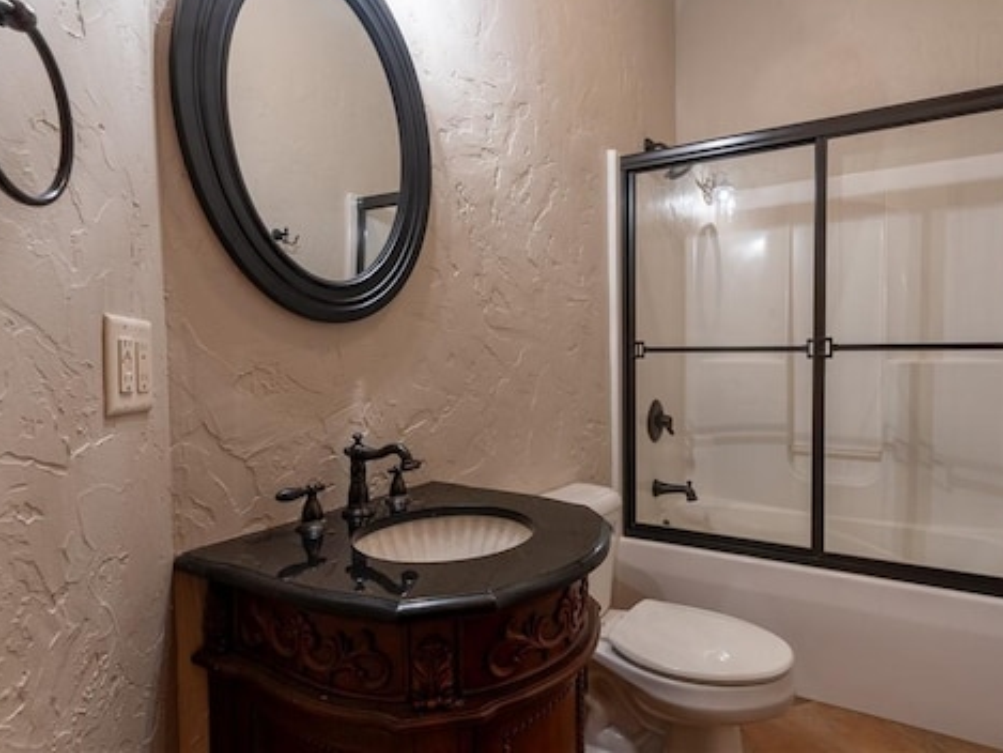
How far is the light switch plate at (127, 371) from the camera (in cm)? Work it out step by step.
Endpoints: (127, 316), (129, 414)
True span ≈ 12.5 cm
Apparent span = √((129 - 127)² + (414 - 316)²) = 98 px
Focal length ≈ 630 px
Depth = focal length × true span / apparent span = 630 × 12.5 / 98 = 80.4 cm
